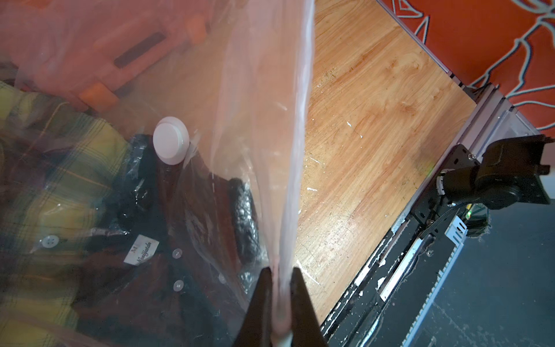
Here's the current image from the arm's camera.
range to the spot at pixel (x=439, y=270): 36 cm
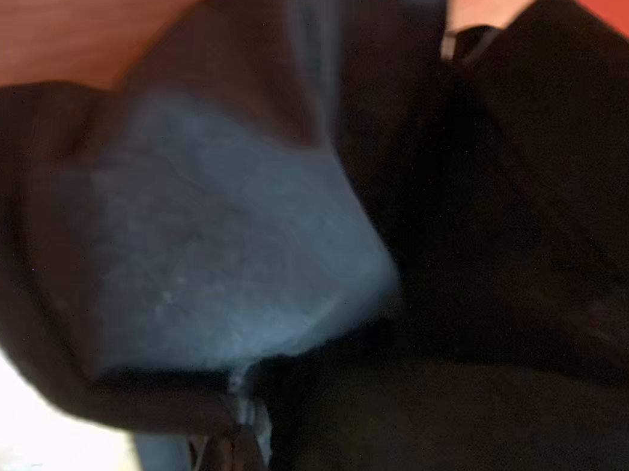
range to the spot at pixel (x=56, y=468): 14 cm
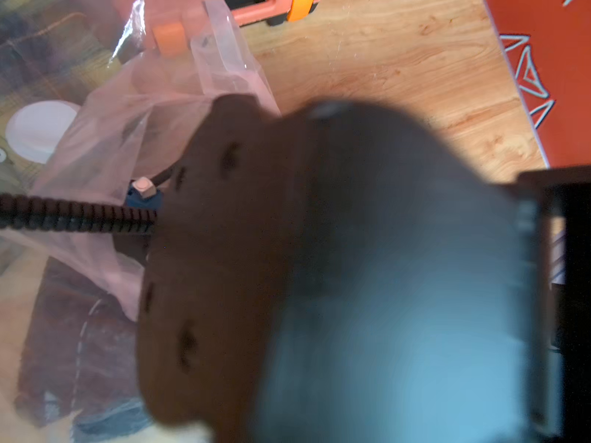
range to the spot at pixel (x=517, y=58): 55 cm
